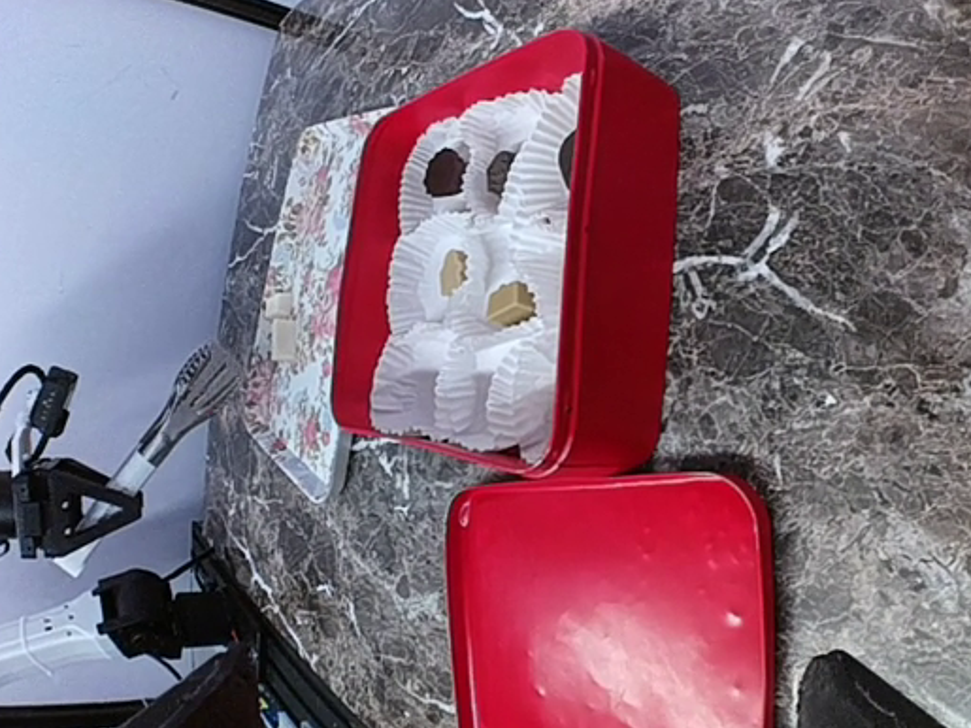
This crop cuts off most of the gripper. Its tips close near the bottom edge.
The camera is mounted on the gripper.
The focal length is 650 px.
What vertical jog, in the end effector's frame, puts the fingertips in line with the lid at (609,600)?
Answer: 4.7 inches down
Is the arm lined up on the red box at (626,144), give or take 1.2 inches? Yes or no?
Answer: No
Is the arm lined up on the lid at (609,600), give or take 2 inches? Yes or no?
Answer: No
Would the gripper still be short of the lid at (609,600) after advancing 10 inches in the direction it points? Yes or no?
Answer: No
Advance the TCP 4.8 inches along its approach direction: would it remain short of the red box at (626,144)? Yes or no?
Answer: Yes
